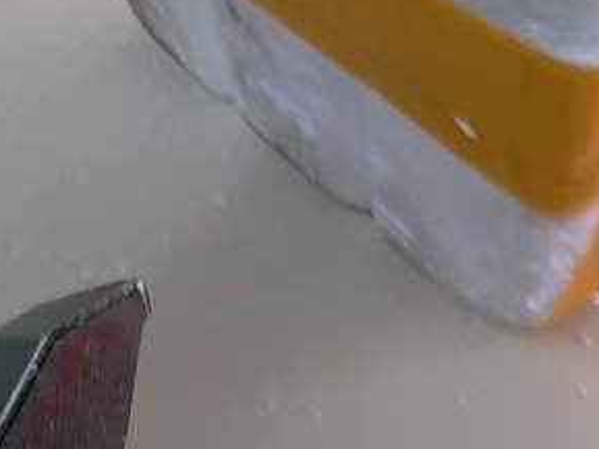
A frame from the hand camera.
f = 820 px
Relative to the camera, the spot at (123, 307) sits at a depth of 9 cm.
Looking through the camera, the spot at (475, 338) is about 28 cm away.
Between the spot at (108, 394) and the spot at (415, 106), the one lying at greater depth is the spot at (415, 106).
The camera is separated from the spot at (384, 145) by 24 cm.
